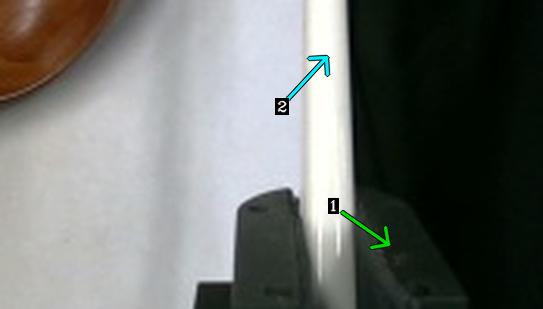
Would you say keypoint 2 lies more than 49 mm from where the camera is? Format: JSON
{"estimate": true}
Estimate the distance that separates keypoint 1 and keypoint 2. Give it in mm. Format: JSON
{"estimate_mm": 44}
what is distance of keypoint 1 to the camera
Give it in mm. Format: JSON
{"estimate_mm": 88}
